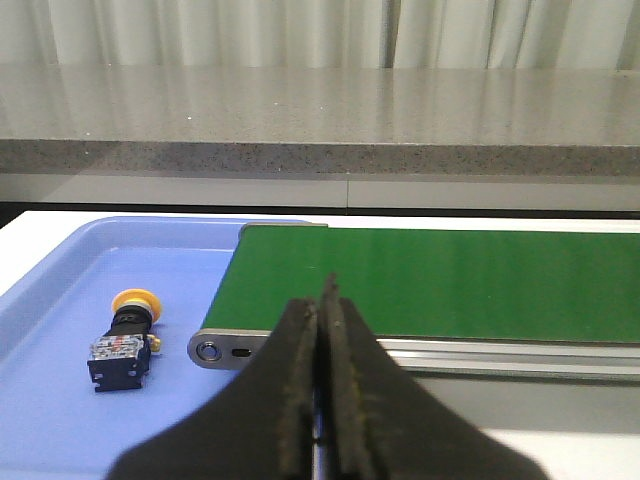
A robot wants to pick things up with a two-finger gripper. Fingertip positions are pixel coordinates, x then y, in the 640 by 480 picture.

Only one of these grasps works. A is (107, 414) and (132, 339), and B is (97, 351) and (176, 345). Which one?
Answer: B

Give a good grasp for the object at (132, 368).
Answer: [[78, 355], [194, 341]]

